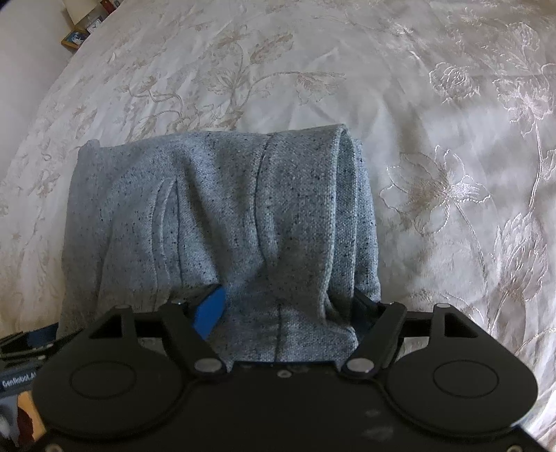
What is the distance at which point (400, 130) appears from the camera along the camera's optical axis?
18.4 cm

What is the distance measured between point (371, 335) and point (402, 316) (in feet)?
0.063

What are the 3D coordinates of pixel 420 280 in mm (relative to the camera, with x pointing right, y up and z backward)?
(92, -32, -158)

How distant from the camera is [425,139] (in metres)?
0.178

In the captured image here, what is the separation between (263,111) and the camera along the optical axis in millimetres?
216

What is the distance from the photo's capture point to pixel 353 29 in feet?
0.735

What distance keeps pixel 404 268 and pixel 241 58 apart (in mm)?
275

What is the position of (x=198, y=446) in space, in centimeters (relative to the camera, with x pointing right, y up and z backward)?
(-1.5, -3.7, -3.2)

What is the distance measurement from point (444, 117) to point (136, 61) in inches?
18.98

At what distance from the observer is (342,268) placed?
0.120 metres

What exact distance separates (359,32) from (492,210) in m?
0.234

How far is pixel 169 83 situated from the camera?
0.272m

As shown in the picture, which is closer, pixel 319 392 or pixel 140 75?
pixel 319 392

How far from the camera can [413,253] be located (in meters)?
0.163

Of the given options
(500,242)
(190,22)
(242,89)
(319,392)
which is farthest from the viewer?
(190,22)

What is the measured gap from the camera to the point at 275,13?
268mm

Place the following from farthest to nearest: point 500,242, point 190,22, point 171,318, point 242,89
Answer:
point 190,22
point 242,89
point 500,242
point 171,318

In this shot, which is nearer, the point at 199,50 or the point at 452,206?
the point at 452,206

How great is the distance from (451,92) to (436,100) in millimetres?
25

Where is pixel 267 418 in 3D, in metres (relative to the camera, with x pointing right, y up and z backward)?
(-0.003, -0.036, -0.041)

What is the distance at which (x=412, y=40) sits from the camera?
20.4 cm

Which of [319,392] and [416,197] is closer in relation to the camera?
[319,392]

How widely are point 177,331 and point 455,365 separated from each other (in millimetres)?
80
